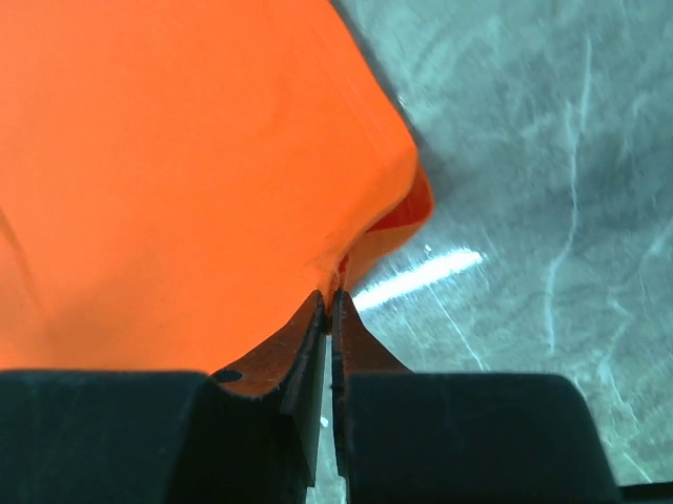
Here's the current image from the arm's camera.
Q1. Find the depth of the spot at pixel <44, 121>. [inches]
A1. ~11.0 inches

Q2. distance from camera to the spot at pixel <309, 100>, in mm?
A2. ~195 millimeters

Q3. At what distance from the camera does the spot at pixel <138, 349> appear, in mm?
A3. ~327 millimeters

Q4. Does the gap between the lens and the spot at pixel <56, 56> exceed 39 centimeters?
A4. No

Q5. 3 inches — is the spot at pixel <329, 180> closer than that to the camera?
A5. No

